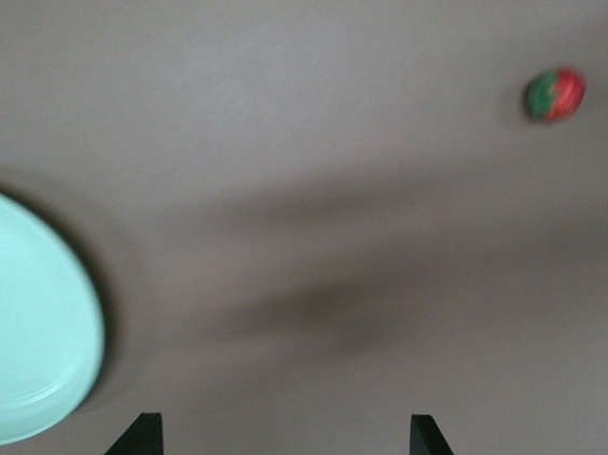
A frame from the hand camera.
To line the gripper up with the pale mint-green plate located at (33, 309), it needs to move 19.3 cm to the left.
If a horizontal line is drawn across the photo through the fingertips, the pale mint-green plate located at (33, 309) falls above it.
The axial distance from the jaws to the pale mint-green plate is 13.8 cm.
